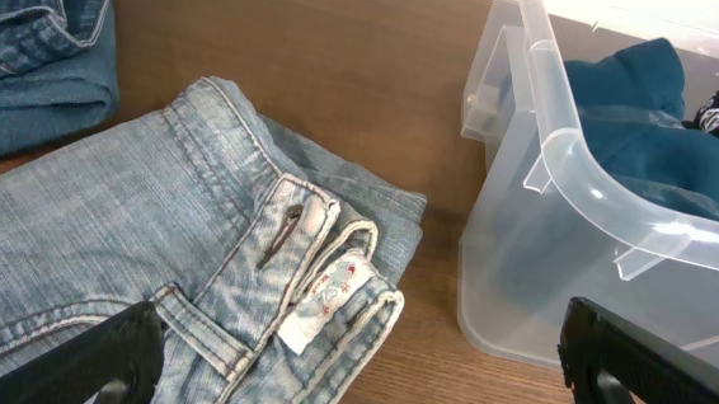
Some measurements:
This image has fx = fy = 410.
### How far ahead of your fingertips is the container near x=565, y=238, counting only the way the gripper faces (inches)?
About 2.1 inches, forward only.

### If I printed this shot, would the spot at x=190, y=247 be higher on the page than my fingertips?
Yes.

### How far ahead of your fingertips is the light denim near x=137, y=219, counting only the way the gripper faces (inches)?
About 3.6 inches, forward only.

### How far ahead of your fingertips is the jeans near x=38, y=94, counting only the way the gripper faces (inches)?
About 6.3 inches, forward only.

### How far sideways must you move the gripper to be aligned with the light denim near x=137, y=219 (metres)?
It's 0.105 metres left.

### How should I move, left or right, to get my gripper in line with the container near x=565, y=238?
Looks like right.

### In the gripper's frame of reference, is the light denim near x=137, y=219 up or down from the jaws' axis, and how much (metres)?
It's 0.029 metres down.

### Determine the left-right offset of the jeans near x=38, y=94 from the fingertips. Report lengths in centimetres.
Approximately 18.7 centimetres left.

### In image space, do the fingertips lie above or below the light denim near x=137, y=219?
In the photo, the fingertips are below the light denim near x=137, y=219.

